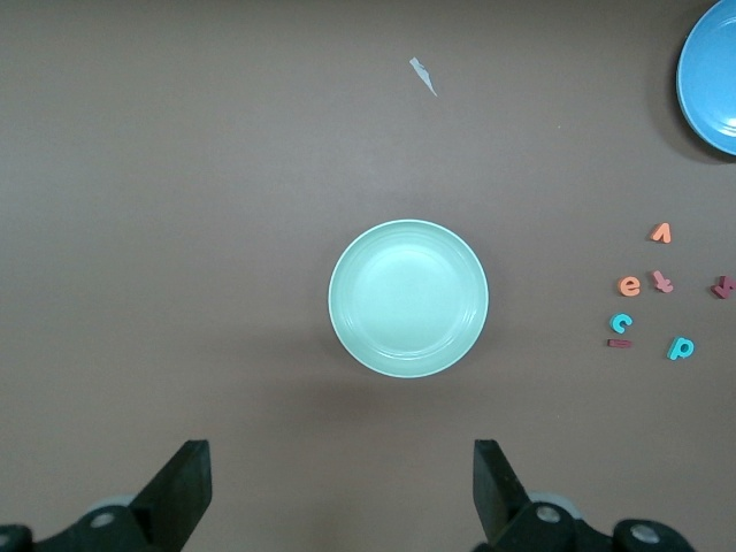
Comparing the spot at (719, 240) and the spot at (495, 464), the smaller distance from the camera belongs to the spot at (495, 464).
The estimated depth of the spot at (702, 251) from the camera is 57.0 cm.
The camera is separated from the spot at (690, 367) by 58.5 cm.
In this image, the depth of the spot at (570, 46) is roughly 54.6 cm.
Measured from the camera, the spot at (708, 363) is 58.5 cm away.
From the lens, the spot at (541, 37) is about 54.5 cm away.
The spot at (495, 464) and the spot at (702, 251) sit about 59.6 cm from each other.
